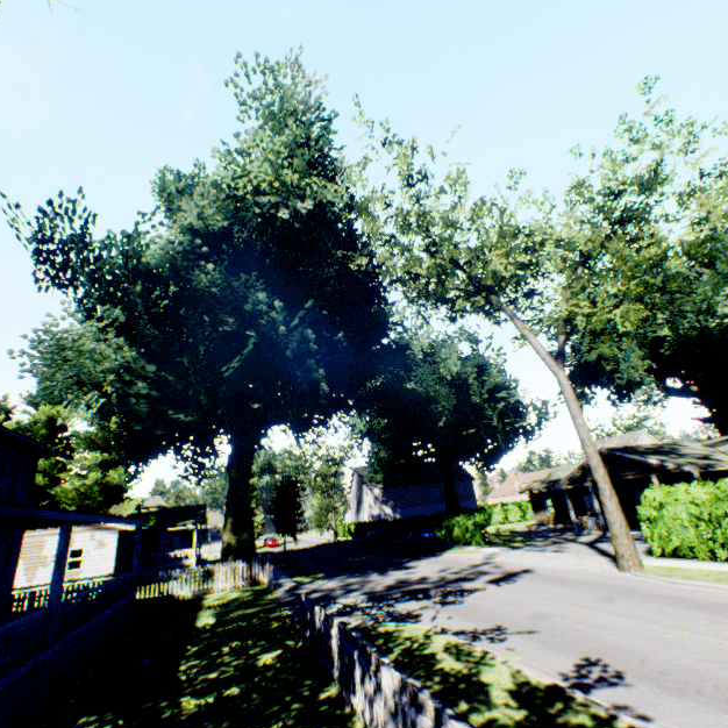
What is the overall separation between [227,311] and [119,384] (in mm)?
8742

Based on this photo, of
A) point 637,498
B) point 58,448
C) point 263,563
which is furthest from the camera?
point 58,448

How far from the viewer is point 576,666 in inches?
309

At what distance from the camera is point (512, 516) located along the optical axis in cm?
4955

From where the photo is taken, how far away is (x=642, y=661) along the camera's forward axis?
7.72m

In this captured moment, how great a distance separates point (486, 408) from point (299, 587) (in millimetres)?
35430

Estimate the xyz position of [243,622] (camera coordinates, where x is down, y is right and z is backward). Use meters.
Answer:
(10.28, -4.78, -14.90)

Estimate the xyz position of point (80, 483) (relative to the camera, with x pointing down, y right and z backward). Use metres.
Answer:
(11.50, -27.39, -36.22)

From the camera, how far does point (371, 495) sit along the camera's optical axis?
2407 inches

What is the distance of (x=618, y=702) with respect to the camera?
640 centimetres

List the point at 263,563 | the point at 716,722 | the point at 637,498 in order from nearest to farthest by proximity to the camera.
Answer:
the point at 716,722 → the point at 263,563 → the point at 637,498

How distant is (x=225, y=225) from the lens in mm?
19131

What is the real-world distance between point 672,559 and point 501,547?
42.1ft

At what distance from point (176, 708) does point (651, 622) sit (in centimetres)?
1169

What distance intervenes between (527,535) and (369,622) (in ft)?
83.5

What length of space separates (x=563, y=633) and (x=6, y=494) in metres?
22.2

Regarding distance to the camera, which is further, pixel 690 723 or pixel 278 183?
pixel 278 183

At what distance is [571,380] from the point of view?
1786 inches

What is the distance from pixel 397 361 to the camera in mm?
39766

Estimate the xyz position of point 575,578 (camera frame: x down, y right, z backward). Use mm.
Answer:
(8752, 8639, -15243)

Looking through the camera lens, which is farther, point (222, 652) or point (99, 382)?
point (99, 382)

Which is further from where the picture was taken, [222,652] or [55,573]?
[222,652]

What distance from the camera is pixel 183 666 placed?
10.8 m
